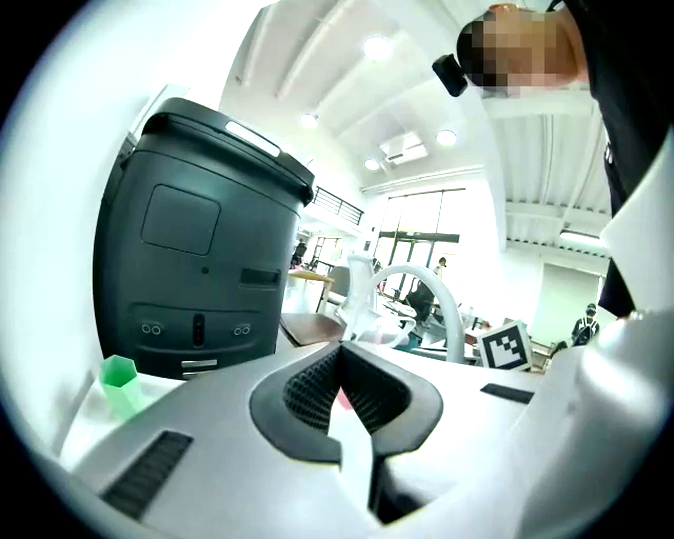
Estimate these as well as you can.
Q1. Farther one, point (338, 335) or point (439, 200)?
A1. That's point (439, 200).

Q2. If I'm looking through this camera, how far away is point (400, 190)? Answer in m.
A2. Depth: 5.67 meters.

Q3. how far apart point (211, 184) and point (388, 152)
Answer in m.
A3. ~6.01 meters

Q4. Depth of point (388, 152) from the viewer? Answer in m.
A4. 4.58 meters from the camera.

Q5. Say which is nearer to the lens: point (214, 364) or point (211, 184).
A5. Point (211, 184), I think.

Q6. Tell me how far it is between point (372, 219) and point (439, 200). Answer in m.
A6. About 2.80 meters.

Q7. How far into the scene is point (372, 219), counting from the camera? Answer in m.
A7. About 6.65 meters from the camera.

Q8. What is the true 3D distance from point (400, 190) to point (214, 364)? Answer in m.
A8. 6.86 meters or so.

